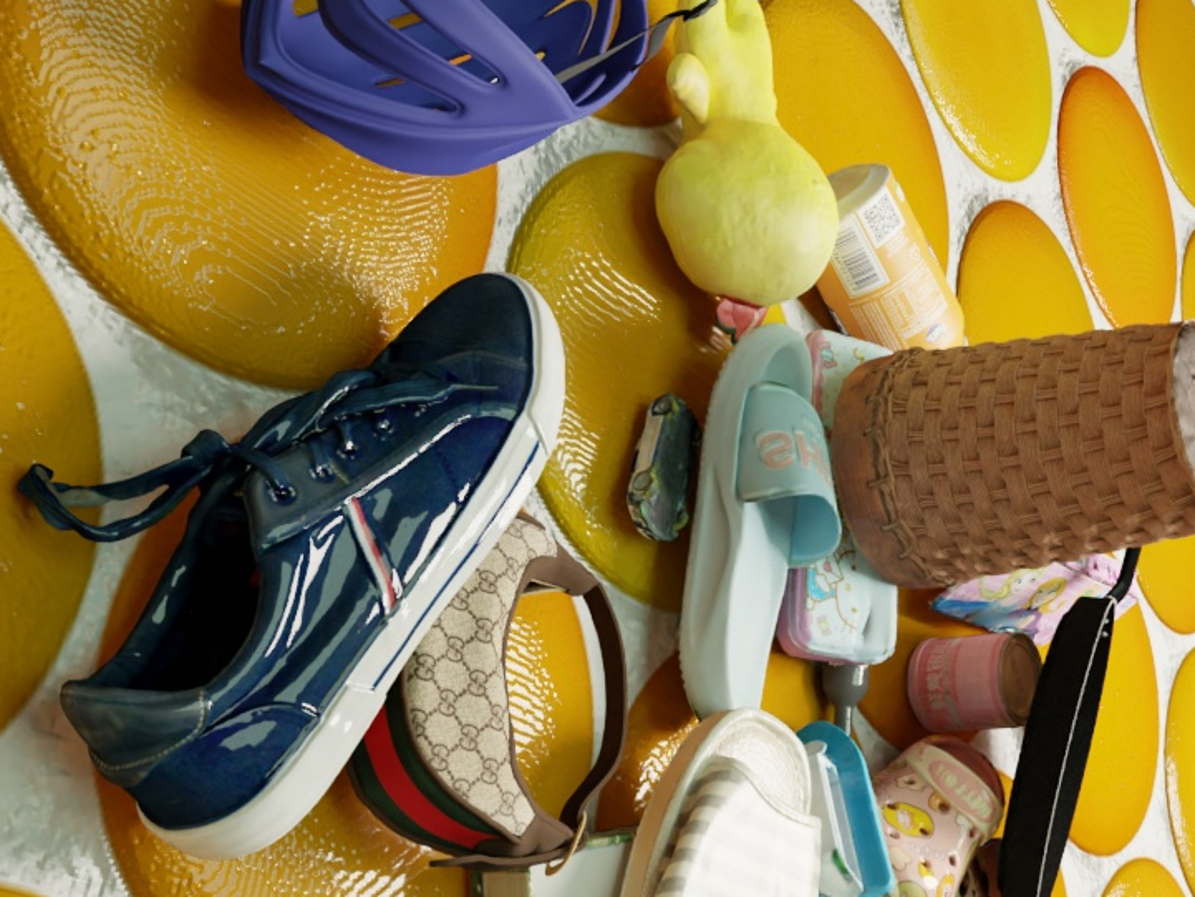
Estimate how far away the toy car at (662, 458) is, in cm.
85.1
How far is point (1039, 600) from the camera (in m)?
1.096
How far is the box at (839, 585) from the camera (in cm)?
96.2
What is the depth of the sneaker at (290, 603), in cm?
61.6
